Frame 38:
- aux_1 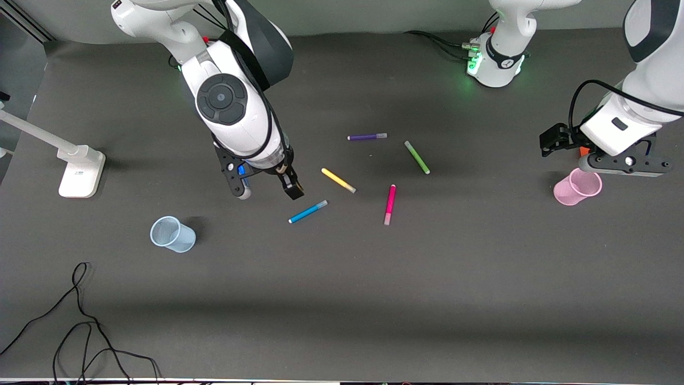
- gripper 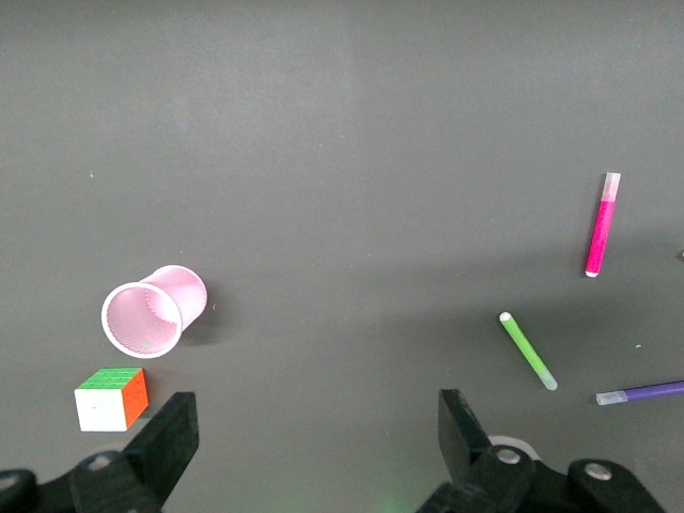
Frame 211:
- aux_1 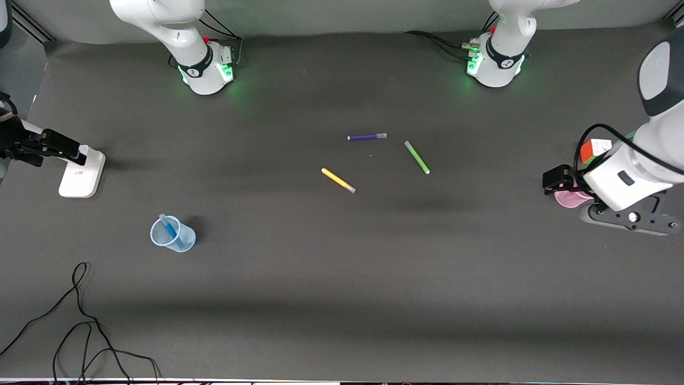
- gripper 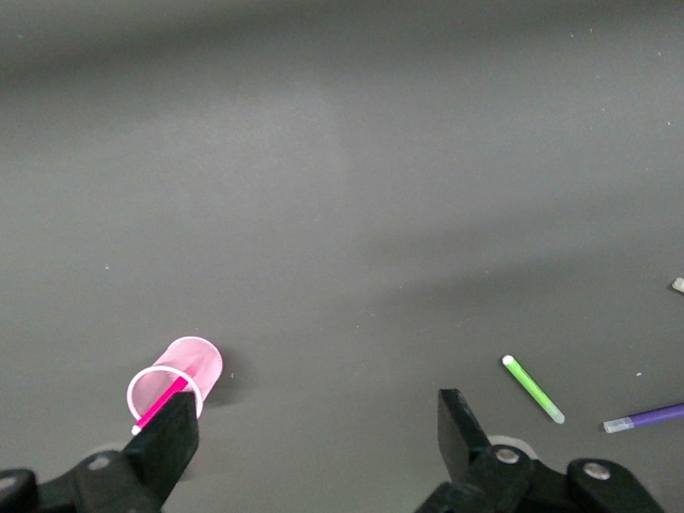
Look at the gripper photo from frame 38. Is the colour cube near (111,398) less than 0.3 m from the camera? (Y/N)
N
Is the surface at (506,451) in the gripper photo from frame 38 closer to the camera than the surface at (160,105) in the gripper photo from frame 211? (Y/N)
Y
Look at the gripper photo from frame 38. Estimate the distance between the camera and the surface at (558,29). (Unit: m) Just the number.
0.476
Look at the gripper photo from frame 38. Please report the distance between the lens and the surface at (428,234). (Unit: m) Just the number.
0.531
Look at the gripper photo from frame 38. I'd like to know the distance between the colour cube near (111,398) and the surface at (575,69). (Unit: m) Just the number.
0.698
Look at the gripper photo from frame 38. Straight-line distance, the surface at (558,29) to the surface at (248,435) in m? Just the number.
0.663
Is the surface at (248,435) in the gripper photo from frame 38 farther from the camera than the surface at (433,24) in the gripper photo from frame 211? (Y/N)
Y
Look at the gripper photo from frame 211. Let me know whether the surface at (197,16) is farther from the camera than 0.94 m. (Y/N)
N
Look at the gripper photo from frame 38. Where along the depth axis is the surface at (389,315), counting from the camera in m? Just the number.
0.556
